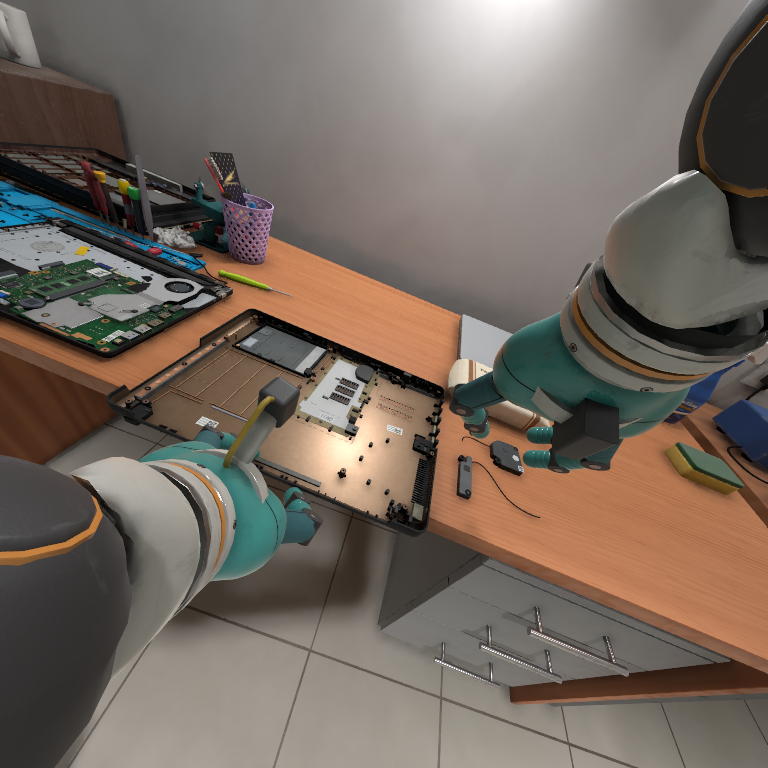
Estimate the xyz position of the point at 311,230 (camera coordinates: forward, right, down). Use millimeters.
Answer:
(858, -215, -456)

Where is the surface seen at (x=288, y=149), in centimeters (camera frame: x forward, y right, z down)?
(75.4, -24.9, -61.2)

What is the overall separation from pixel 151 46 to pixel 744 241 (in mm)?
1199

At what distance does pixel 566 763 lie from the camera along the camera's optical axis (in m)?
0.751

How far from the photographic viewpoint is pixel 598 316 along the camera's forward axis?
10.8 centimetres

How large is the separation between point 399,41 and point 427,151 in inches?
7.58

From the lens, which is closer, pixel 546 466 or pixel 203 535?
pixel 203 535

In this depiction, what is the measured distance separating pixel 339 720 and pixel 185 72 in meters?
1.618

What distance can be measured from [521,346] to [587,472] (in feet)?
1.396

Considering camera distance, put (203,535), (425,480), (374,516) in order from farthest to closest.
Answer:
1. (425,480)
2. (374,516)
3. (203,535)

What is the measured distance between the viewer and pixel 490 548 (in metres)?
0.322

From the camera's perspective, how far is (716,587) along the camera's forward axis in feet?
1.205

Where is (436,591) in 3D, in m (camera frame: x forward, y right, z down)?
(0.569, 0.103, 0.409)

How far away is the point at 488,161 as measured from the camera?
2.198ft

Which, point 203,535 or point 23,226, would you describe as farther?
point 23,226

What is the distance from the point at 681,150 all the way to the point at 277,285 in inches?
24.17

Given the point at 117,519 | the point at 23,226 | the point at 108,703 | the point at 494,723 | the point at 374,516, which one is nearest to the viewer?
the point at 117,519

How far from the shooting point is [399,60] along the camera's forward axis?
0.612m

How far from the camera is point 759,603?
369 mm

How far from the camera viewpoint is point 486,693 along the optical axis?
804mm

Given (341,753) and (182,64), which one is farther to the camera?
(182,64)

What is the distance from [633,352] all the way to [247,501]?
17.9cm

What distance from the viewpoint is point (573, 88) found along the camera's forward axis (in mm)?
575
